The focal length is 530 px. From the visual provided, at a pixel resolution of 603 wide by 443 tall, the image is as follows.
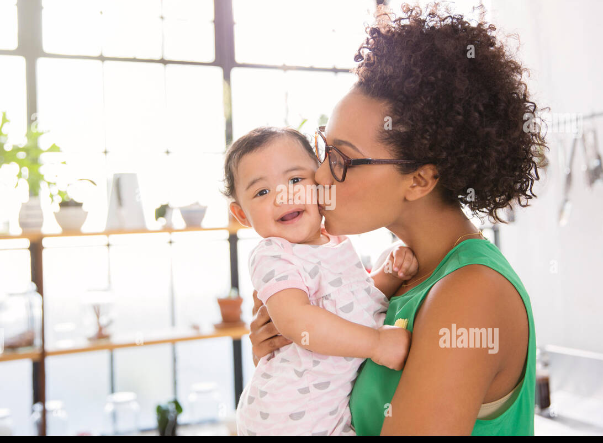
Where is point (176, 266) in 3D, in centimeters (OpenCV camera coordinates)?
(-82, 29, 350)

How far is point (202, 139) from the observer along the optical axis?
355 cm

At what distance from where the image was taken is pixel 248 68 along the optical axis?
372cm

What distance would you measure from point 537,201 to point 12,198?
285 centimetres

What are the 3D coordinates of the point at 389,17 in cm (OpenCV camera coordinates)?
(18, -43, 111)

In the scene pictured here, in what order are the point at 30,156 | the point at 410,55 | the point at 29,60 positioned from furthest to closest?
1. the point at 29,60
2. the point at 30,156
3. the point at 410,55

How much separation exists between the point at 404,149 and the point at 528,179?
0.30 meters

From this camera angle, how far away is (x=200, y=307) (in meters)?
3.57

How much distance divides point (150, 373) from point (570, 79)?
2984 millimetres

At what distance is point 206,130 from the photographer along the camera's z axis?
3.57 metres

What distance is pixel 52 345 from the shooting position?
2838mm

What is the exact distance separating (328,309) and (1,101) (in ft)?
9.36

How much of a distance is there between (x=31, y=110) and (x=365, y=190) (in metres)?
2.79

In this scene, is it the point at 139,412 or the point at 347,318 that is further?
the point at 139,412

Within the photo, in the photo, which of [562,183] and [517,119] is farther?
[562,183]

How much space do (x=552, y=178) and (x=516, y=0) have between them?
1096 millimetres

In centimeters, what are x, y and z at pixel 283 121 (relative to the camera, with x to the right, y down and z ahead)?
(-13, -72, 379)

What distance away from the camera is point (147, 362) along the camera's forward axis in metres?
3.39

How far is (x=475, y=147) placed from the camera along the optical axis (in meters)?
1.00

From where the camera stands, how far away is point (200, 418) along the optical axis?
3.31m

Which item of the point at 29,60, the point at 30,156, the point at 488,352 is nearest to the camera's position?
the point at 488,352

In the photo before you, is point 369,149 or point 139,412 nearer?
point 369,149

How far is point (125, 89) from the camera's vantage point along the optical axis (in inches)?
134
